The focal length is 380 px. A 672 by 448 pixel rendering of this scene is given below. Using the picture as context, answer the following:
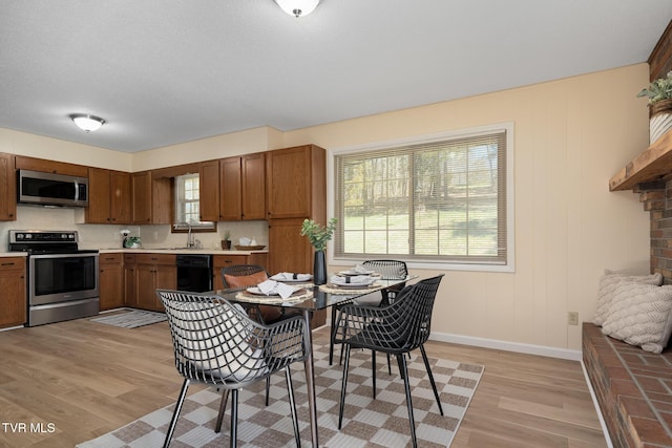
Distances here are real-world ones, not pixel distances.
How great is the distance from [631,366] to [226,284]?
8.37 feet

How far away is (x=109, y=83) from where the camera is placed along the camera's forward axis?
3.46 m

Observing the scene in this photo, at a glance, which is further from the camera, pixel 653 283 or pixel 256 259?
pixel 256 259

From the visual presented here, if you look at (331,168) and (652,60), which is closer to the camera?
(652,60)

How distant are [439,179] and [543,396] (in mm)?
2212

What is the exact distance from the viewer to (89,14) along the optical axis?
7.84 feet

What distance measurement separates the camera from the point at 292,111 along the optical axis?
14.1 ft

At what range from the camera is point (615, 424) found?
70.4 inches

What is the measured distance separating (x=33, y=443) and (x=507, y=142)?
4.13 m

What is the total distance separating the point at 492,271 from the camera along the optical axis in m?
3.66

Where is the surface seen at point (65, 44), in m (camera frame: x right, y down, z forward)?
(-1.98, -1.31, 2.75)

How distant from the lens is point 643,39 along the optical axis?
270cm

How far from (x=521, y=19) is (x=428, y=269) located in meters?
2.40

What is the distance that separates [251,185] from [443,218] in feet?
8.08

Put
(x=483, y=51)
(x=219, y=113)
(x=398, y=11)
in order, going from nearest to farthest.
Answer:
(x=398, y=11) → (x=483, y=51) → (x=219, y=113)

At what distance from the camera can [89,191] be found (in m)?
5.66

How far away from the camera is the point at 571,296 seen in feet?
10.9

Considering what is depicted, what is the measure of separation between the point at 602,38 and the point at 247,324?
10.1 ft

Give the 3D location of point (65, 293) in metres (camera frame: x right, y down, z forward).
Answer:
(-3.60, 0.92, 5.01)

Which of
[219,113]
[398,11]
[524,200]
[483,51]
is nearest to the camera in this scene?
[398,11]

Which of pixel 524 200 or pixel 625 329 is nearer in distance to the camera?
pixel 625 329

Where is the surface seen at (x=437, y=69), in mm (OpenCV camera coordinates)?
(867, -1321, 3219)

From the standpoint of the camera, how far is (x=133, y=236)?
21.4 ft
